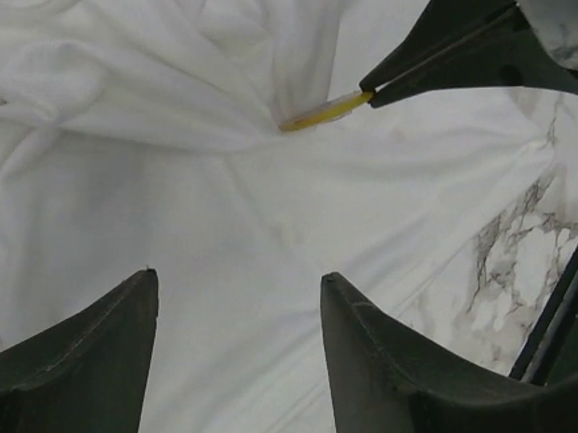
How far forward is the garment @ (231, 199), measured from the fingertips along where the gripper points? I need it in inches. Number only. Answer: 3.5
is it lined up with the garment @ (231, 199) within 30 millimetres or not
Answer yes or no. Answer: No.
